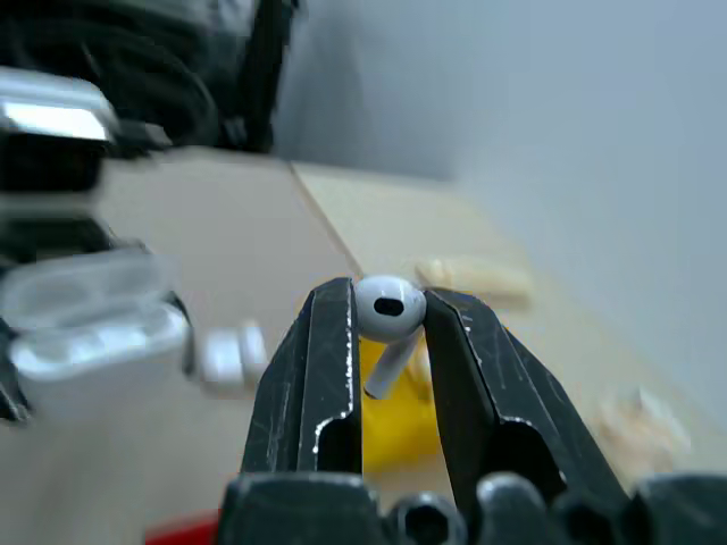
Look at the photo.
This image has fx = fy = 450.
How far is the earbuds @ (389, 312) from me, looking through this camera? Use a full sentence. Looking through the camera, the earbuds @ (389, 312) is about 0.095m away.
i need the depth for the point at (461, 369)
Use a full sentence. The distance from the camera to the point at (461, 369) is 0.069m.
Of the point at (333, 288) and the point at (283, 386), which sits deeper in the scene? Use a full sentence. Of the point at (333, 288) and the point at (283, 386), the camera is farther from the point at (333, 288).
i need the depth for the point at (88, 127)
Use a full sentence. Relative to the camera, the point at (88, 127) sits at a depth of 0.162m.
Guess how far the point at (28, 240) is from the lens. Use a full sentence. The distance from the camera to the point at (28, 240) is 0.155m.
